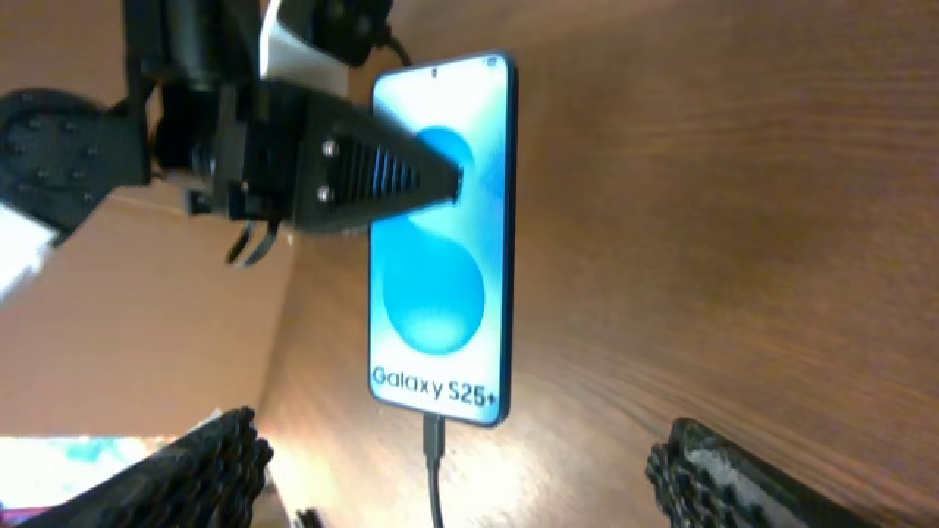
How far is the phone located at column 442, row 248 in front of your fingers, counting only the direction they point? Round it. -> 5 in
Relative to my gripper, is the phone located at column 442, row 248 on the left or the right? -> left
